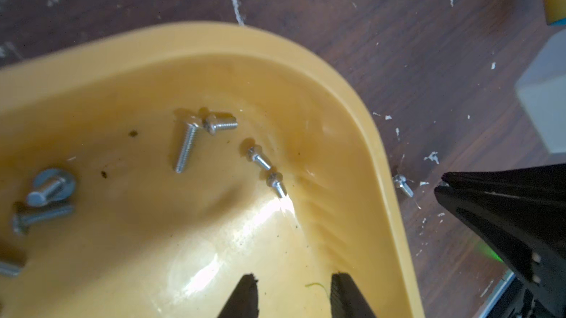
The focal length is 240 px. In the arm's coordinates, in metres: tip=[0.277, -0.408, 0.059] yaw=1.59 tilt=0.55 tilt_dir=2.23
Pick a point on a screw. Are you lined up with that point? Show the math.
Screw: at (26, 216)
Where the gripper would land: (258, 237)
Offset right in the image ≈ -0.088 m
Offset up in the image ≈ 0.030 m
Image right, in the arm's axes = (cos(yaw), sin(yaw)) = (cos(1.59), sin(1.59)) = (-0.019, 1.000)
Image up, in the arm's axes = (-sin(yaw), cos(yaw)) = (-1.000, -0.019)
Move = offset right × image right + offset up × image up = -0.088 × (-0.019, 1.000) + 0.030 × (-1.000, -0.019) = (-0.028, -0.089) m
New position = tip + move = (0.277, -0.408) + (-0.028, -0.089) = (0.249, -0.497) m
Distance to move = √((-0.028)² + (-0.089)²) = 0.093 m
Lined up (within 0.02 m)? 0.093 ≥ 0.02, so no
